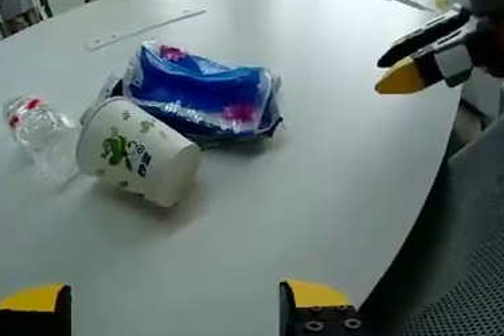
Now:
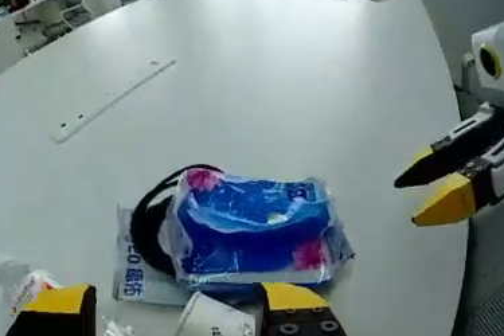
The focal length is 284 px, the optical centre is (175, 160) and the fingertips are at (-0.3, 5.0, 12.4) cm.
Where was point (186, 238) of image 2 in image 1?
[140, 73]
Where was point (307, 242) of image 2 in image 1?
[241, 103]
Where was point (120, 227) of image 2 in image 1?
[106, 84]
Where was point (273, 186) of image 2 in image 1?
[229, 68]
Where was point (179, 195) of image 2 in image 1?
[145, 45]
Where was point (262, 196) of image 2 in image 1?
[216, 70]
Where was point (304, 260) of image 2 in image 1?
[234, 113]
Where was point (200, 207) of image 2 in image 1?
[159, 57]
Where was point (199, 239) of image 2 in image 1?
[151, 79]
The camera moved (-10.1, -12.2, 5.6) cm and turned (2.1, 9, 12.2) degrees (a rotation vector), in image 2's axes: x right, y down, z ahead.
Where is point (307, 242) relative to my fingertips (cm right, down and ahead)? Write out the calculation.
Match in image 1: (241, 103)
Lens distortion: too large to triangulate
Depth by eye ≈ 20.8 cm
Right of the camera ≈ 10.8 cm
Down from the camera ≈ 6.7 cm
From the fingertips = (right, down, depth) − fingertips = (10.8, 6.7, 20.8) − (-0.3, 5.0, 12.4) = (11.1, 1.7, 8.4) cm
Would closing now pinch that exact spot? no
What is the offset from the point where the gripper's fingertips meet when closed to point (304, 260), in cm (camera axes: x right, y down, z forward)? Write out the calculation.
Match in image 1: (234, 113)
Lens distortion: too large to triangulate
Depth by eye ≈ 20.4 cm
Right of the camera ≈ 10.5 cm
Down from the camera ≈ 8.1 cm
From the fingertips = (right, down, depth) − fingertips = (10.5, 8.1, 20.4) − (-0.3, 5.0, 12.4) = (10.8, 3.1, 8.0) cm
Would closing now pinch that exact spot? no
